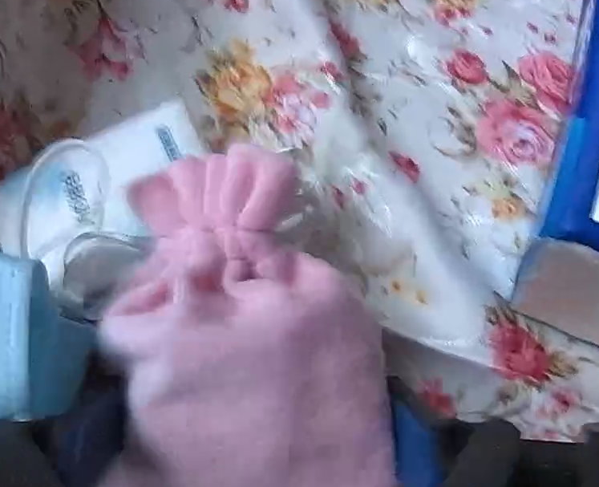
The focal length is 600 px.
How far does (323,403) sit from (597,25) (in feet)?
0.391

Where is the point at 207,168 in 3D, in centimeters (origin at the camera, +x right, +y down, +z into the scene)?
(-2.2, -1.8, 14.1)

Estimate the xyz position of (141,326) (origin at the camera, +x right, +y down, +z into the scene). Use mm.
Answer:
(-32, 17, 118)

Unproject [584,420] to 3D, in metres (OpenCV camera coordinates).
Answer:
(0.080, 0.048, 0.148)

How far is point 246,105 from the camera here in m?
0.199

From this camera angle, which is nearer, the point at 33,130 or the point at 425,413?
the point at 425,413

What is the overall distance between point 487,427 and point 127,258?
9.4 cm

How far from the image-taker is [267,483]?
0.110 m

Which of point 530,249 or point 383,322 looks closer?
point 530,249

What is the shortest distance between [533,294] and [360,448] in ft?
0.204

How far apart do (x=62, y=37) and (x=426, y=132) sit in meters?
0.128

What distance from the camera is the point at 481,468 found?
82 mm

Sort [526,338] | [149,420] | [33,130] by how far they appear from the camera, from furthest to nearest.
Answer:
[33,130] > [526,338] > [149,420]

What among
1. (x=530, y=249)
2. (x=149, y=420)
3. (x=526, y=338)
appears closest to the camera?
(x=149, y=420)

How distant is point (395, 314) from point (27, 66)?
0.141 metres

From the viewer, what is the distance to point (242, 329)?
0.117 meters

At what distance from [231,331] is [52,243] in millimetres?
70

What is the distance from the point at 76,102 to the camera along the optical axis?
0.637 ft

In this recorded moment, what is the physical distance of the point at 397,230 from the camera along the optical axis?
0.561ft

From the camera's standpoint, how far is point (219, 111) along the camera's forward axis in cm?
20.0

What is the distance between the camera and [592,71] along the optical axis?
0.432 feet

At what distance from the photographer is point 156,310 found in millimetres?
121

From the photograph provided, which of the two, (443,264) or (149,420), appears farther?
(443,264)
